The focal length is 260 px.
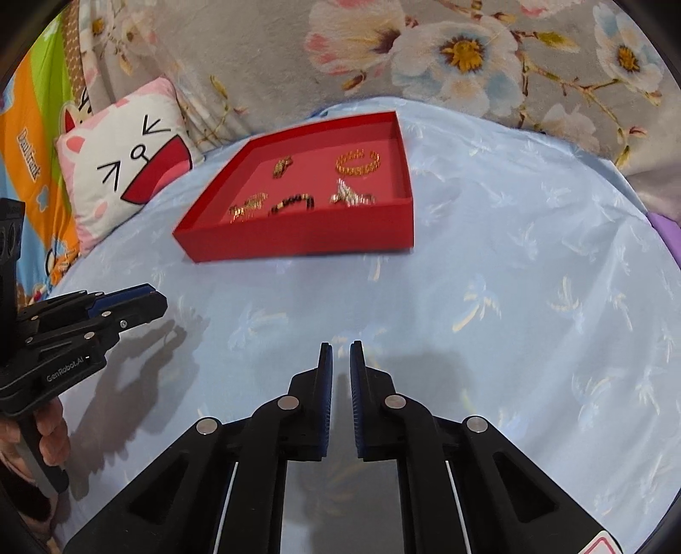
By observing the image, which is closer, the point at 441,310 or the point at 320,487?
the point at 320,487

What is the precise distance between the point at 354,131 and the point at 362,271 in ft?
0.84

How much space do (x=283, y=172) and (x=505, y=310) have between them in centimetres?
33.7

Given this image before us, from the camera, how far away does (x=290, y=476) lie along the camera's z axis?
122 mm

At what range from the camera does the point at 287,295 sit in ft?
0.71

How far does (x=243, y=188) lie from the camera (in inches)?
14.04

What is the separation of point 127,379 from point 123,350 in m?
0.04

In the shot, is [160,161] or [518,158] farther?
[160,161]

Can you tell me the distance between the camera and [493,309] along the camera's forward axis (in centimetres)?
17.5

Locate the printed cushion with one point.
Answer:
[124,158]

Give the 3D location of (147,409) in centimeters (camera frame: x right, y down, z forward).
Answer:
(-16.1, 10.2, 15.5)

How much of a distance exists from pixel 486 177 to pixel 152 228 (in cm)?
52.1

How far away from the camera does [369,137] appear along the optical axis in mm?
354

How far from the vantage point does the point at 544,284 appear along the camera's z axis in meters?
0.18

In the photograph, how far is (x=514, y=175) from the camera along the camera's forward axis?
0.866ft

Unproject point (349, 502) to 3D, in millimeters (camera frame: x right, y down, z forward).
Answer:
(4, 119, 109)

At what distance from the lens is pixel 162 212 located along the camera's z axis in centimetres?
39.2

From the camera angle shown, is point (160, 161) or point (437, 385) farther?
point (160, 161)
